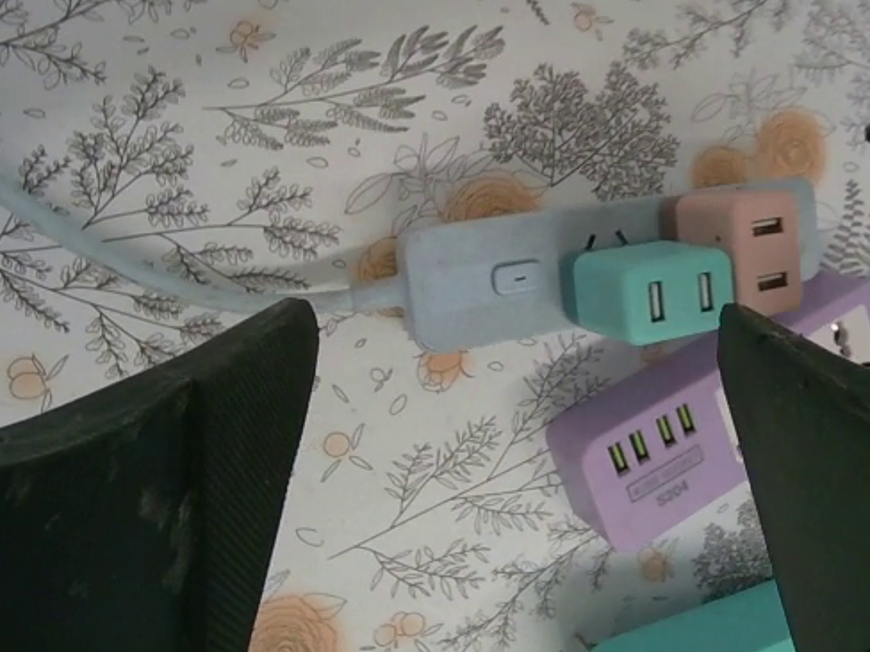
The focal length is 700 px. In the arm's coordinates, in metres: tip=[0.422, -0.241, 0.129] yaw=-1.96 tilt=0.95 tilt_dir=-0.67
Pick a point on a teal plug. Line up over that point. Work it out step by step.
Teal plug: at (649, 296)
Spot straight below the gripper: (420, 290)
Offset right in the picture ≈ 0.061 m
Offset up in the picture ≈ 0.000 m
Picture right, in the arm's axes = (cos(yaw), sin(yaw)) = (cos(-1.96), sin(-1.96)) = (-0.379, -0.925)
Picture up, in the arm's axes = (-sin(yaw), cos(yaw)) = (0.925, -0.379)
Move = offset right * picture right + offset up * picture up = 0.061 * (-0.379, -0.925) + 0.000 * (0.925, -0.379) = (-0.023, -0.056) m
New position = tip + move = (0.422, -0.241) + (-0.023, -0.056) = (0.399, -0.297) m
Distance to move = sqrt((-0.023)^2 + (-0.056)^2) = 0.061 m
Lined up to begin with (within 0.02 m)? 0.061 >= 0.02, so no
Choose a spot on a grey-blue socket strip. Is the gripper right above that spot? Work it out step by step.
Grey-blue socket strip: at (476, 285)
Spot straight below the gripper: (420, 290)
Offset right in the picture ≈ 0.020 m
Offset up in the picture ≈ 0.002 m
Picture right, in the arm's axes = (cos(yaw), sin(yaw)) = (cos(-1.96), sin(-1.96)) = (-0.379, -0.925)
Picture up, in the arm's axes = (-sin(yaw), cos(yaw)) = (0.925, -0.379)
Move = offset right * picture right + offset up * picture up = 0.020 * (-0.379, -0.925) + 0.002 * (0.925, -0.379) = (-0.006, -0.019) m
New position = tip + move = (0.422, -0.241) + (-0.006, -0.019) = (0.416, -0.260) m
Distance to move = sqrt((-0.006)^2 + (-0.019)^2) = 0.01992 m
Lined up (within 0.02 m)? 0.01992 < 0.02, so yes
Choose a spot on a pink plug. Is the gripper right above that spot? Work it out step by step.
Pink plug: at (738, 253)
Spot straight below the gripper: (420, 290)
Offset right in the picture ≈ 0.093 m
Offset up in the picture ≈ 0.012 m
Picture right, in the arm's axes = (cos(yaw), sin(yaw)) = (cos(-1.96), sin(-1.96)) = (-0.379, -0.925)
Picture up, in the arm's axes = (-sin(yaw), cos(yaw)) = (0.925, -0.379)
Move = offset right * picture right + offset up * picture up = 0.093 * (-0.379, -0.925) + 0.012 * (0.925, -0.379) = (-0.024, -0.091) m
New position = tip + move = (0.422, -0.241) + (-0.024, -0.091) = (0.398, -0.332) m
Distance to move = sqrt((-0.024)^2 + (-0.091)^2) = 0.094 m
Lined up (within 0.02 m)? 0.094 >= 0.02, so no
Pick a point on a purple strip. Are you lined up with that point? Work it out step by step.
Purple strip: at (694, 430)
Spot straight below the gripper: (420, 290)
Offset right in the picture ≈ 0.108 m
Offset up in the picture ≈ -0.056 m
Picture right, in the arm's axes = (cos(yaw), sin(yaw)) = (cos(-1.96), sin(-1.96)) = (-0.379, -0.925)
Picture up, in the arm's axes = (-sin(yaw), cos(yaw)) = (0.925, -0.379)
Move = offset right * picture right + offset up * picture up = 0.108 * (-0.379, -0.925) + (-0.056) * (0.925, -0.379) = (-0.093, -0.079) m
New position = tip + move = (0.422, -0.241) + (-0.093, -0.079) = (0.329, -0.320) m
Distance to move = sqrt((-0.093)^2 + (-0.079)^2) = 0.122 m
Lined up (within 0.02 m)? 0.122 >= 0.02, so no
